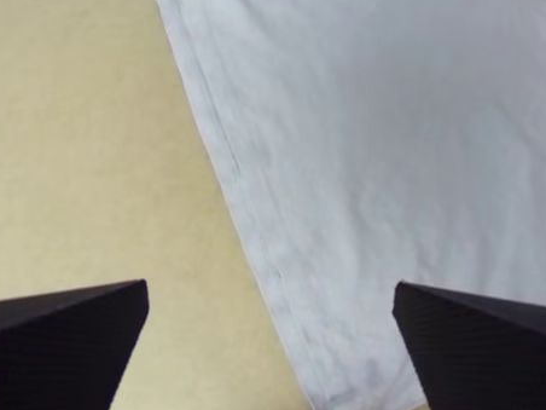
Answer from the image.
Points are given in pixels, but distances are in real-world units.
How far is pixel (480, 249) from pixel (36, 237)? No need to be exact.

Around 0.35 m, point to point.

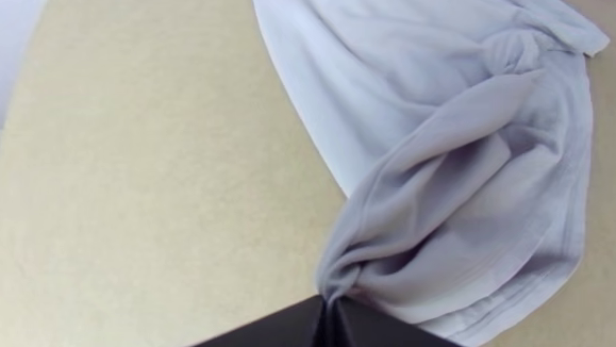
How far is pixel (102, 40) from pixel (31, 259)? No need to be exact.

Around 0.22 m, point to point.

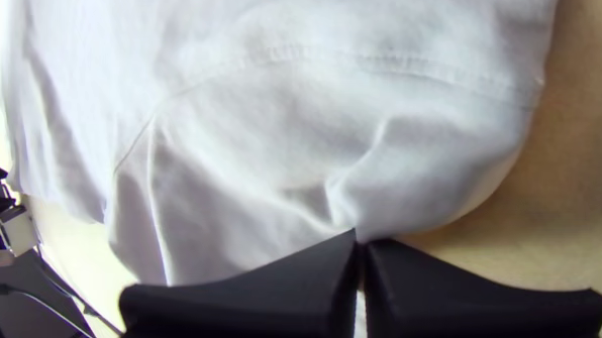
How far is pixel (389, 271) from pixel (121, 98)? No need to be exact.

Around 0.14 m, point to point.

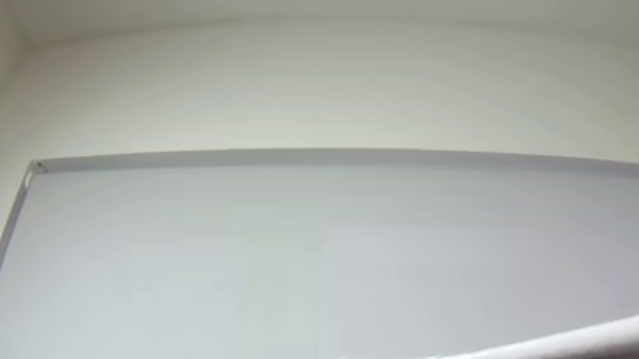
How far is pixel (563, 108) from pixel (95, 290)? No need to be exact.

Around 0.87 m, point to point.

